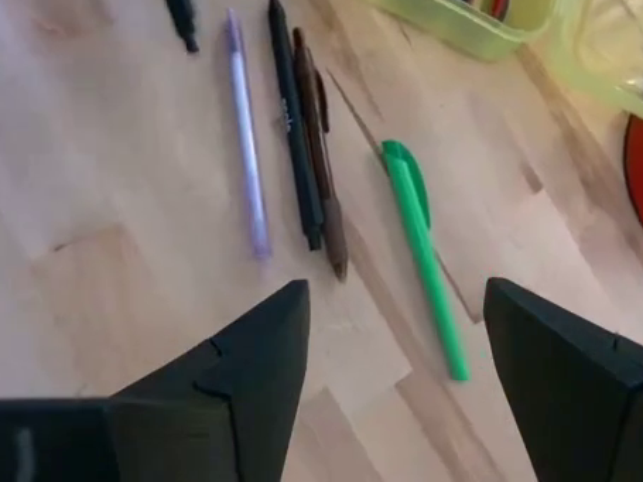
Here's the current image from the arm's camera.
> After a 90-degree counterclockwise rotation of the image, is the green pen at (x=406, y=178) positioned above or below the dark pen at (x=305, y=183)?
Above
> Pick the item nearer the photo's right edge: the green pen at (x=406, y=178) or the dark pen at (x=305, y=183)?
The green pen
